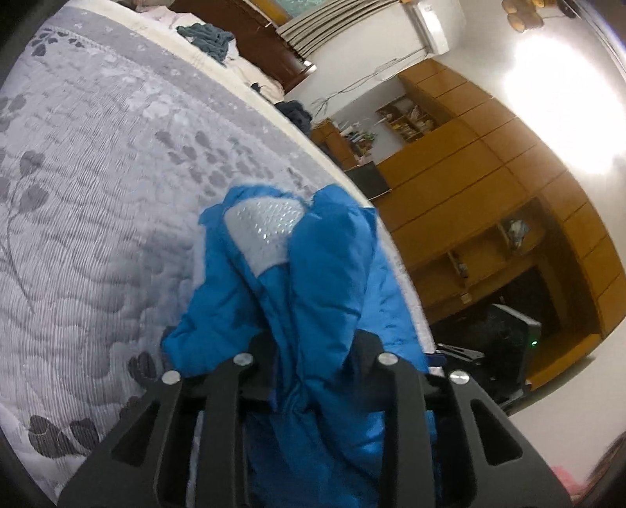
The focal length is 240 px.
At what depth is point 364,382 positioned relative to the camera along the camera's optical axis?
77 mm

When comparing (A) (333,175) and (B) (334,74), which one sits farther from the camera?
(B) (334,74)

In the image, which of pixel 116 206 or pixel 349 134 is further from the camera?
pixel 349 134

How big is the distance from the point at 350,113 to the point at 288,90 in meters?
1.009

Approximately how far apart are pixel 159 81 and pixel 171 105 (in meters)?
0.059

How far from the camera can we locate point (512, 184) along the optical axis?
1.399 metres

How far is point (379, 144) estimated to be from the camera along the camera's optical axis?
2956mm

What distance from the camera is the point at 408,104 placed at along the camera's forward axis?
104.82 inches

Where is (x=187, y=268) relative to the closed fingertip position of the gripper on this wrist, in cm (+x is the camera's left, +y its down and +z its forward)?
(9.0, -2.7, 2.5)

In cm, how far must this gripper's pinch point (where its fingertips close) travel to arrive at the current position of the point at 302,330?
3.9

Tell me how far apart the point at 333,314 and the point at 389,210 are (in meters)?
2.071

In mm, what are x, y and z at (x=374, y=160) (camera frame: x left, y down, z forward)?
(-805, -1307, 2957)

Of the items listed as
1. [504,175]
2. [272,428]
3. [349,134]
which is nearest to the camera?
[272,428]

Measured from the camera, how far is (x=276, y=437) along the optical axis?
3.36 inches

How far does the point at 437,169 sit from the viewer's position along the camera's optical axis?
1.812 metres

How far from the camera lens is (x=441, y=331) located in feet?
7.265

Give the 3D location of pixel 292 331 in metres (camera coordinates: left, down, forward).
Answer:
(0.009, 0.030, 0.096)

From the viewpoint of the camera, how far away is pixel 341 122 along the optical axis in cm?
296.1

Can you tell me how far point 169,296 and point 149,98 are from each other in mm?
235

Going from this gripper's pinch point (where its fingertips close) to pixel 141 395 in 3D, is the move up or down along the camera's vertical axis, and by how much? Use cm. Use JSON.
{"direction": "down", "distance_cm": 3.7}

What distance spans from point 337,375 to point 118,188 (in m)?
0.182

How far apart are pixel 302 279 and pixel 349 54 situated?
3.153 m

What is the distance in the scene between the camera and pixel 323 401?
84 millimetres

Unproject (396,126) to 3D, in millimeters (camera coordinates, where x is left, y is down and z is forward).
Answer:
(-1093, -1742, 2711)

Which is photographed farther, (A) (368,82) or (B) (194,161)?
(A) (368,82)

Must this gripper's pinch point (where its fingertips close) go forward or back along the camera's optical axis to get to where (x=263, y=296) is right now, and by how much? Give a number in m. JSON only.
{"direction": "back", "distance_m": 0.029}

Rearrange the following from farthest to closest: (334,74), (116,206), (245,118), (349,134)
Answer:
(349,134), (334,74), (245,118), (116,206)
